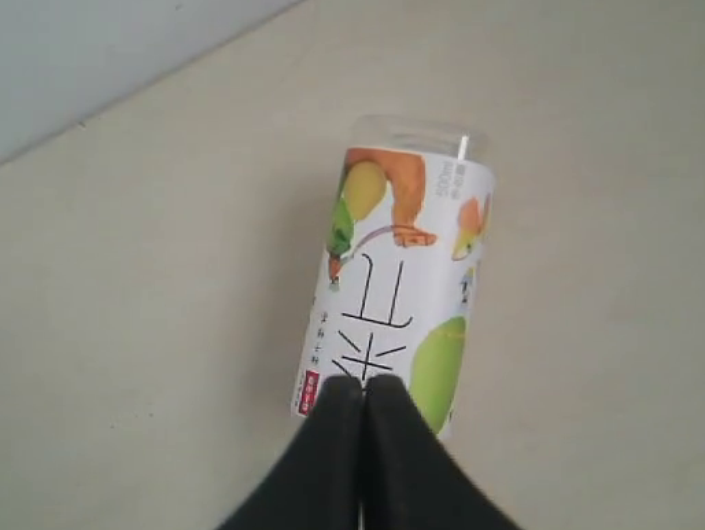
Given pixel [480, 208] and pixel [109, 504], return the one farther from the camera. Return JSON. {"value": "pixel [109, 504]"}
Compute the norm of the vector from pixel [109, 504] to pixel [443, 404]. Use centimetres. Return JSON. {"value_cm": 19.6}
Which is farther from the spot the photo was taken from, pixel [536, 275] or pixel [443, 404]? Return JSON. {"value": "pixel [536, 275]"}
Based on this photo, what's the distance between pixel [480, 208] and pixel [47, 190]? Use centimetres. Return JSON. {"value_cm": 25.3}
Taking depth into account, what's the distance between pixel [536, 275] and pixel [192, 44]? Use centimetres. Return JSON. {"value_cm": 20.6}
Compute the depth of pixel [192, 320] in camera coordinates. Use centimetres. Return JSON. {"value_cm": 35.2}
